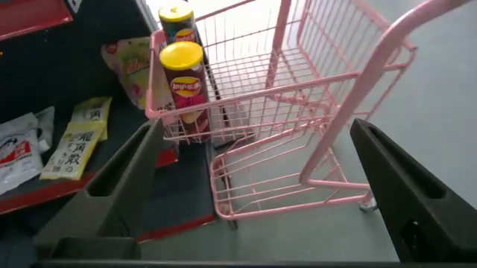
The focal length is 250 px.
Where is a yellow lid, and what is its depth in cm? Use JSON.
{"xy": [181, 55], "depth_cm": 38.9}
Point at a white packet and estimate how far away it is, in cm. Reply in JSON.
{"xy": [20, 159], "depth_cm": 68.3}
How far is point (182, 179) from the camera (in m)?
1.038
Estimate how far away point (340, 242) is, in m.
0.940
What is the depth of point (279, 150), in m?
1.173
